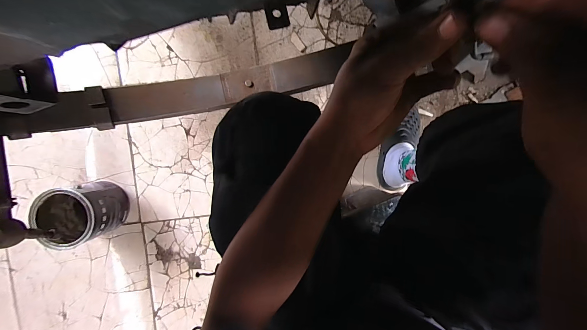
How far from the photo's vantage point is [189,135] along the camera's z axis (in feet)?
2.559

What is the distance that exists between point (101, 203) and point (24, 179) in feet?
0.834

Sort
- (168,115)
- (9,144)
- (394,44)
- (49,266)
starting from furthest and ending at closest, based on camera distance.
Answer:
(49,266), (9,144), (168,115), (394,44)

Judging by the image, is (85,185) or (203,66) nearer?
(85,185)

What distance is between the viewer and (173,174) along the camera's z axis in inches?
30.72

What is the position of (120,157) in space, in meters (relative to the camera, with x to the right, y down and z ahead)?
(-0.492, -0.021, 0.749)

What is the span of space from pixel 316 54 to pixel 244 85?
0.508ft

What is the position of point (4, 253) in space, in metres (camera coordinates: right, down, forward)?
(-0.757, 0.231, 0.691)

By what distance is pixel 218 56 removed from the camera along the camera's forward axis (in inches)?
30.22

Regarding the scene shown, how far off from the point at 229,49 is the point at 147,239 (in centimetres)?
60.5

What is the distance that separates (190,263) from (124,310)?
8.68 inches

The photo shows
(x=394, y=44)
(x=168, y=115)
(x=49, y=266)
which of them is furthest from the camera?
(x=49, y=266)

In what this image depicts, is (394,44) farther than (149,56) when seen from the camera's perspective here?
No

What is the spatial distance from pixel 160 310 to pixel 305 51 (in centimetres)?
86.7

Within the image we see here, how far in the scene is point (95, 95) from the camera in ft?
1.485

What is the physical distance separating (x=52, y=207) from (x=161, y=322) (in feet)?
1.403

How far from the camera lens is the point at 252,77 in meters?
0.525

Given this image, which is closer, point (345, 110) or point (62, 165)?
point (345, 110)

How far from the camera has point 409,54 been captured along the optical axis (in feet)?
0.644

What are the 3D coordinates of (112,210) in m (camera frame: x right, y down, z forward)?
(-0.467, 0.117, 0.683)

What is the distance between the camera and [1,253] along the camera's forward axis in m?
0.692

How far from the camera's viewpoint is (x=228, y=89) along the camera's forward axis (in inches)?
20.66

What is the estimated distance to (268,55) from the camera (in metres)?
0.773
